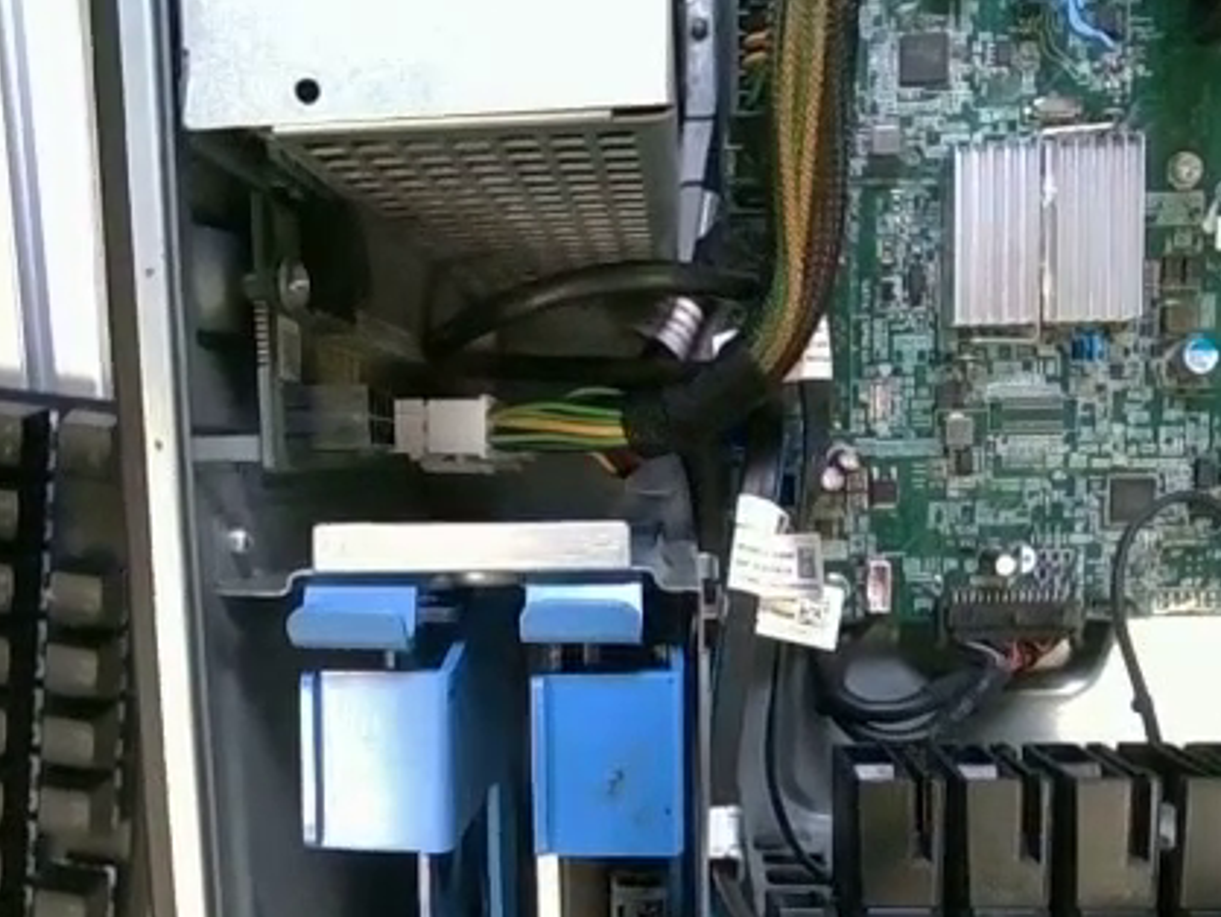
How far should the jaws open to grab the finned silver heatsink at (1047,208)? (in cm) around 4.4 cm
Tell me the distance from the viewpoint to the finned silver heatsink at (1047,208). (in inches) around 10.7 in
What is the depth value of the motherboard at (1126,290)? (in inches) around 10.6 in
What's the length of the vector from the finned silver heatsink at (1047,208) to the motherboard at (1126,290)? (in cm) around 2.7 cm
